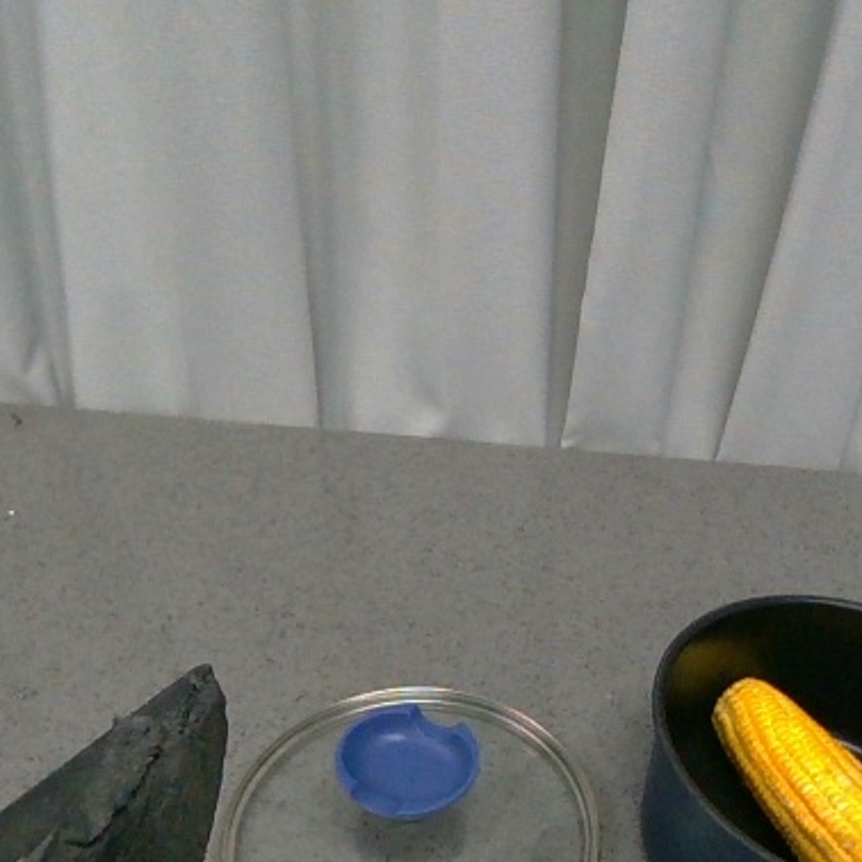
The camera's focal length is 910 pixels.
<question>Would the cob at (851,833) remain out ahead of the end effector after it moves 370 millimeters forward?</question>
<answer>No</answer>
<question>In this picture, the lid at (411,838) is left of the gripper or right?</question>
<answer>Left</answer>
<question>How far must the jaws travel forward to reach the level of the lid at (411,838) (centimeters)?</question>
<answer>20.8 centimeters</answer>
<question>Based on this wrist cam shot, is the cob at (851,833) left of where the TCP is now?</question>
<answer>No</answer>
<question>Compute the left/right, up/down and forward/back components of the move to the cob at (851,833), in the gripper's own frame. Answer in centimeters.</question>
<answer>Right: 12.3 centimeters, down: 21.4 centimeters, forward: 17.2 centimeters</answer>
